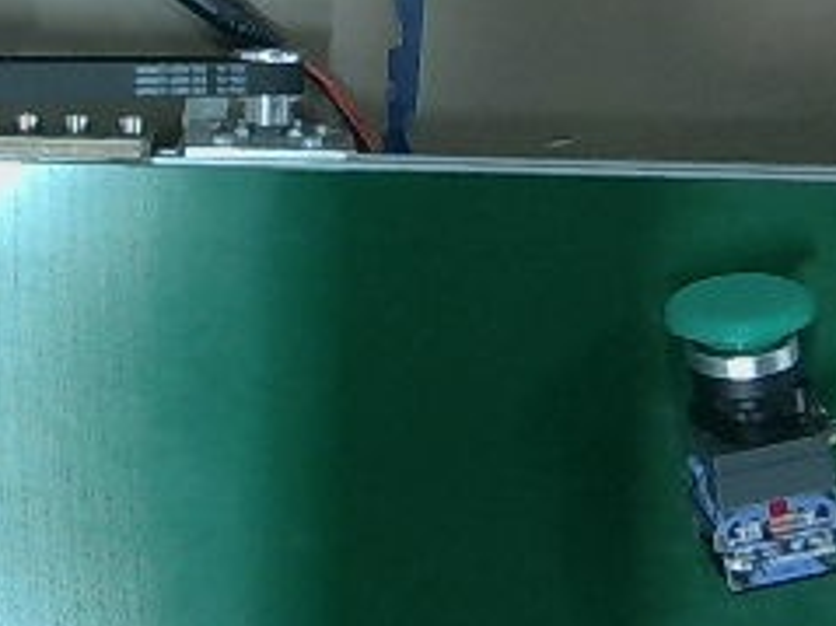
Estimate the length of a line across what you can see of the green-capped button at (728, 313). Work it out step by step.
Physical size: about 3.9 cm
Opposite edges: (666, 313), (813, 313)
Size in the image = 813 - 666 = 147 px
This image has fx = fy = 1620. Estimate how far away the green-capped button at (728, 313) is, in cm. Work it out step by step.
Distance = focal length * physical size / size in the image = 1620 * 3.9 / 147 = 43.0 cm
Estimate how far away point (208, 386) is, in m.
0.44
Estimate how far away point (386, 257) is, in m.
0.44
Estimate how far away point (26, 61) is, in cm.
45.0
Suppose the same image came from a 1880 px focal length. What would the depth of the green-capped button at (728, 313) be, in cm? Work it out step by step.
Distance = focal length * physical size / size in the image = 1880 * 3.9 / 147 = 49.9 cm
